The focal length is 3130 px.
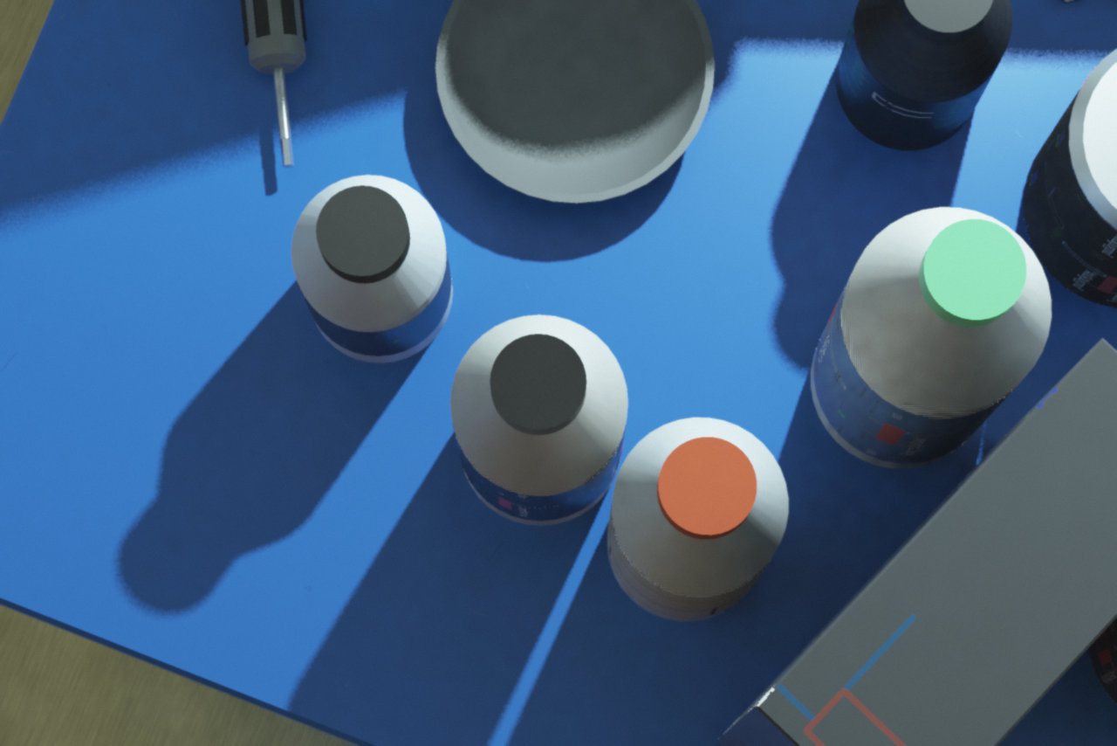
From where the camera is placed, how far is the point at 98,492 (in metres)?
1.105

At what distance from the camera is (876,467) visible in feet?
3.631

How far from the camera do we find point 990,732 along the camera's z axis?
34.54 inches

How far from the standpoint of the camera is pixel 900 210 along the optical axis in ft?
3.680

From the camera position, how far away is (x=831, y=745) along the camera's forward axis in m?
0.877

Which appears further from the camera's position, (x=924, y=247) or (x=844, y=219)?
(x=844, y=219)

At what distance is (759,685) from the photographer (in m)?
1.094

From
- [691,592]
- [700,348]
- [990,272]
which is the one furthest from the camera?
[700,348]

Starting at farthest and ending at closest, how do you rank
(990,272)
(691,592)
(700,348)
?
1. (700,348)
2. (691,592)
3. (990,272)

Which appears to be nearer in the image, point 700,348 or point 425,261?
point 425,261

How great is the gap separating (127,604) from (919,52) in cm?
33.5

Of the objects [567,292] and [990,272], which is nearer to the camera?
[990,272]

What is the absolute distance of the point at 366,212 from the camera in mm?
1013

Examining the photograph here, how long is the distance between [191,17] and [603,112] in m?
0.153

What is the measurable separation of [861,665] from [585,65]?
1.054 ft

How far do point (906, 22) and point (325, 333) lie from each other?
0.760 ft

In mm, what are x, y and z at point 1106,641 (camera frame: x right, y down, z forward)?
(185, 91, 1055)

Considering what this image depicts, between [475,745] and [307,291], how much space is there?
0.174m

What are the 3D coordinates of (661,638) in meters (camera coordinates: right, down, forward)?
(0.036, 0.093, 1.097)

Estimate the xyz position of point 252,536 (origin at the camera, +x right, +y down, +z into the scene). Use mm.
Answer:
(-108, 58, 1103)

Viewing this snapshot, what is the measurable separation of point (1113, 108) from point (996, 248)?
0.411ft

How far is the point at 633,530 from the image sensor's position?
0.982 metres

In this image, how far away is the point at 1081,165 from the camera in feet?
3.325
